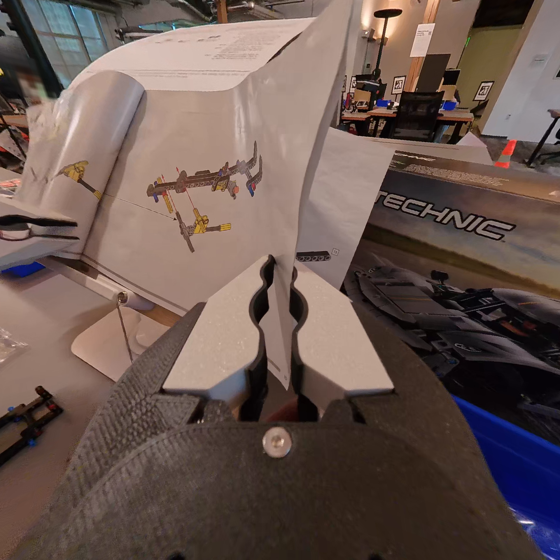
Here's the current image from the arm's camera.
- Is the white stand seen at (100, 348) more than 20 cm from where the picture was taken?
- yes
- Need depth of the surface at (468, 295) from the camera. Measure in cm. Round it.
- about 23 cm
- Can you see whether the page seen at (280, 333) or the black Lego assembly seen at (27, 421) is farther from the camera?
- the black Lego assembly
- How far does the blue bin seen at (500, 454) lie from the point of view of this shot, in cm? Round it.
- about 21 cm
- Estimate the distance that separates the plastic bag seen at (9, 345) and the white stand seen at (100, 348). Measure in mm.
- about 147 mm
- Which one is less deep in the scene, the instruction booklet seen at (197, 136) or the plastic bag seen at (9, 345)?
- the instruction booklet
